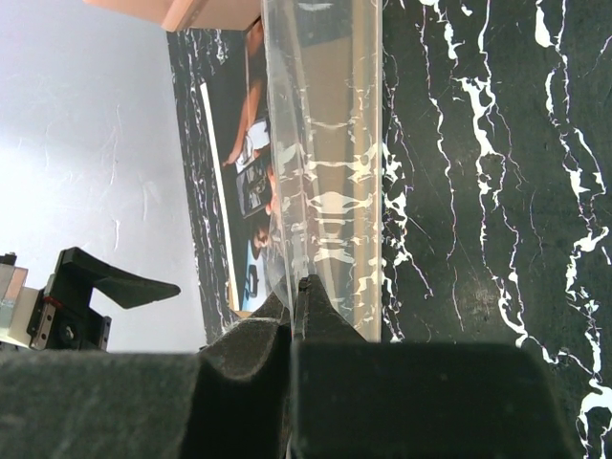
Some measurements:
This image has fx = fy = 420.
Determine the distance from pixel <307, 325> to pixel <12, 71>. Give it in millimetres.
898
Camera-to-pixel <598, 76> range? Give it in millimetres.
237
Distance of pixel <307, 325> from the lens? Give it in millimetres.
93
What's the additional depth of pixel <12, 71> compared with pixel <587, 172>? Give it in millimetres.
508
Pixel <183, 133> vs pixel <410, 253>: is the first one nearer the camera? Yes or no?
no
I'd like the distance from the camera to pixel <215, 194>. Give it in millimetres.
757
